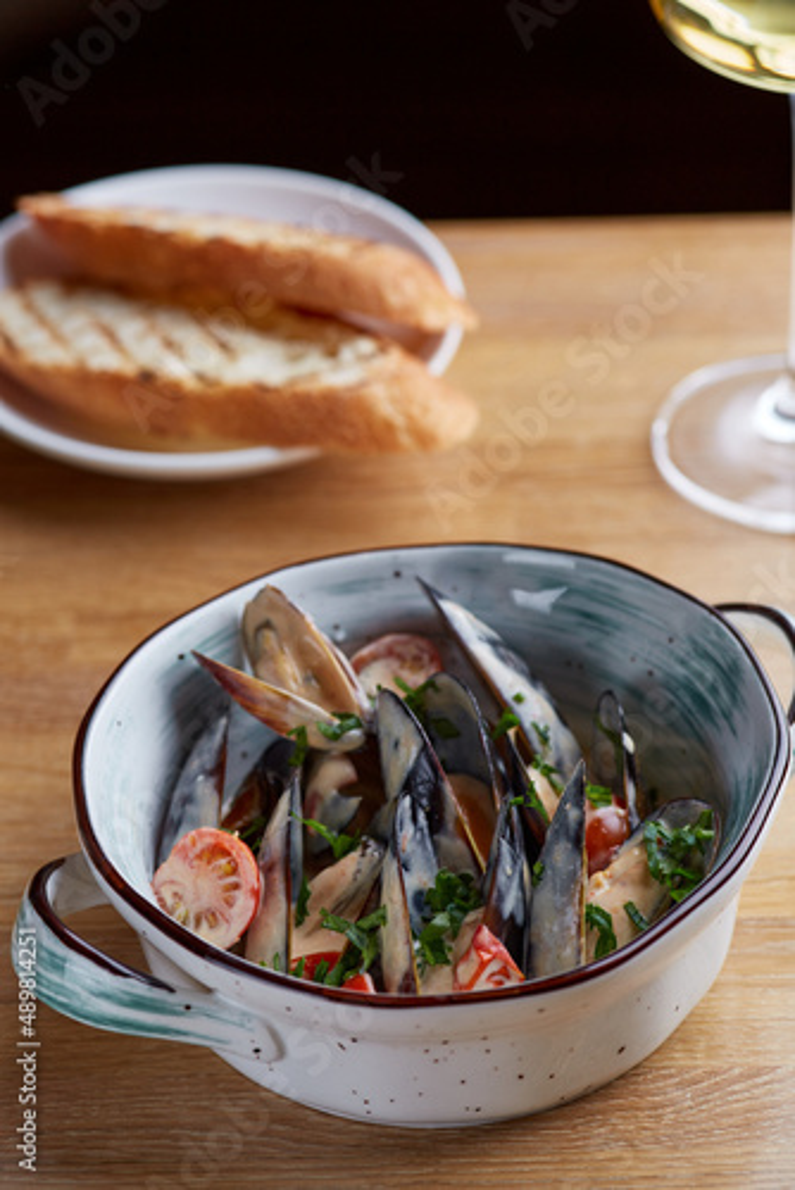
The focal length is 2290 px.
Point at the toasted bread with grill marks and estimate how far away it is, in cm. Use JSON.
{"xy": [248, 262], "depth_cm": 75.6}
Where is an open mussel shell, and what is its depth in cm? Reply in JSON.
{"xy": [412, 838], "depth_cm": 49.9}
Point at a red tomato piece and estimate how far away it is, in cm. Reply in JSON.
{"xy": [210, 886], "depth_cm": 50.1}
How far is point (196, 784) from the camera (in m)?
0.535
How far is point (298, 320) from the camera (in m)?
0.766
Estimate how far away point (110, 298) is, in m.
0.786
